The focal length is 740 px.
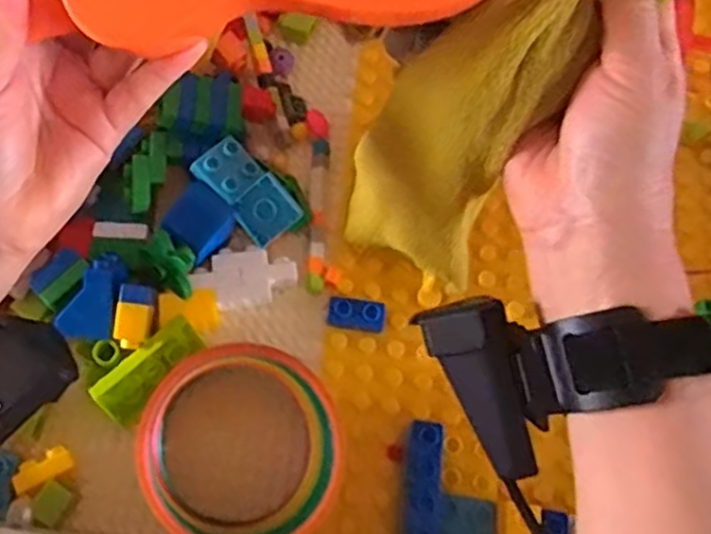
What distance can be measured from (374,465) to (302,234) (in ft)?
0.446

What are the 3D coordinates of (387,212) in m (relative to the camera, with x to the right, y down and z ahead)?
(0.015, -0.029, 0.391)

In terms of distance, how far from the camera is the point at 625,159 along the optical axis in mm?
295

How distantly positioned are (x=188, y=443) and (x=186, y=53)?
213mm

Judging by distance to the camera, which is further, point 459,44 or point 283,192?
point 283,192

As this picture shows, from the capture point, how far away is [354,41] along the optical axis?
0.486 meters

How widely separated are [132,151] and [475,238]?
20.9cm

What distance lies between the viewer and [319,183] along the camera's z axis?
0.452 meters

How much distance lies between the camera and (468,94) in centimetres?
30.0

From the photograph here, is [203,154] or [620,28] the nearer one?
[620,28]

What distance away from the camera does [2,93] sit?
0.894 ft

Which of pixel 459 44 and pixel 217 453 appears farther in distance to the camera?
pixel 217 453

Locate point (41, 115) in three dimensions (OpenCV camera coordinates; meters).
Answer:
(-0.138, -0.067, 0.305)

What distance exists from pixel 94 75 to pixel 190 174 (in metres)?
0.122

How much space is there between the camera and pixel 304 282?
426 millimetres

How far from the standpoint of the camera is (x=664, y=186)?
0.298 m

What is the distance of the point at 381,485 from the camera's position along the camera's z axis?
39.8cm

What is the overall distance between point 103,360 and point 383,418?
0.155 metres

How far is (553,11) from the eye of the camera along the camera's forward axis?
0.288 meters

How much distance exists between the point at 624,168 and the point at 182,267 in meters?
0.220

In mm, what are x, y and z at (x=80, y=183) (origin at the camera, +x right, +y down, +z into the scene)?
(-119, -36, 305)
